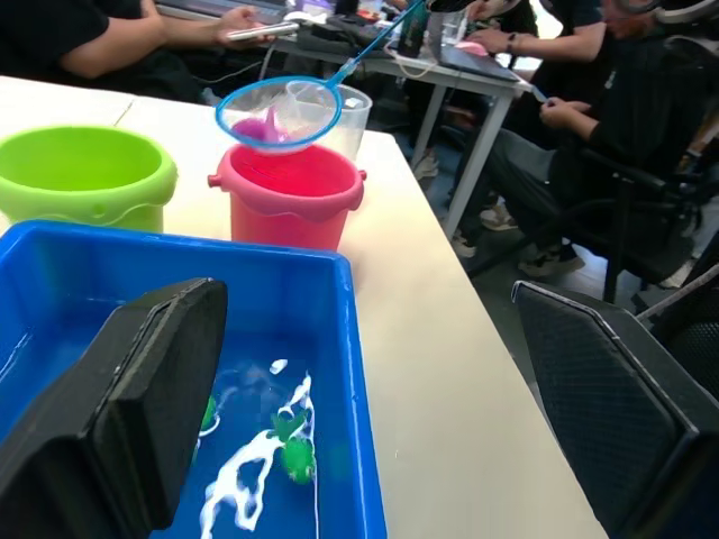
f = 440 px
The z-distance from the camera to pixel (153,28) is 89cm.
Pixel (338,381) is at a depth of 20cm.
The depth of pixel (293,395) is 24cm.
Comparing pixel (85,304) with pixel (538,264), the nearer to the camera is pixel (85,304).
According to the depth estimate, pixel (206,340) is 8cm from the camera.
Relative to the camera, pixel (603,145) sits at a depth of 103cm.
